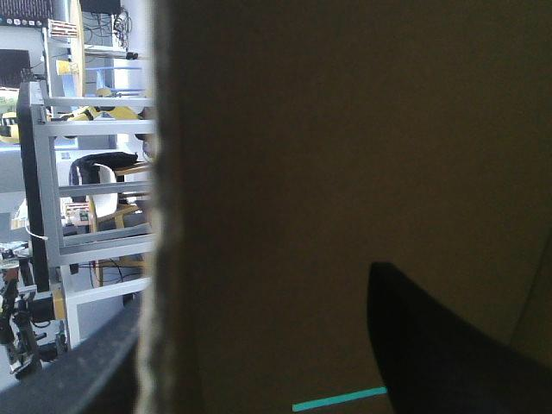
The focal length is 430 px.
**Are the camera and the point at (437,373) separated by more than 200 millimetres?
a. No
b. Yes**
a

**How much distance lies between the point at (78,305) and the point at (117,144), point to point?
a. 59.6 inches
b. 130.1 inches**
b

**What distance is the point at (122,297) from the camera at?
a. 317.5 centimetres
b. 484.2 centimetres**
a

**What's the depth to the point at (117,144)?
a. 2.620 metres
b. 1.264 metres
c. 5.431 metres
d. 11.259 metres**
c

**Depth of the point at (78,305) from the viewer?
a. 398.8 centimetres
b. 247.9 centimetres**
b

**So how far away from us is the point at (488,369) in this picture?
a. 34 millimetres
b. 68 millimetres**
b

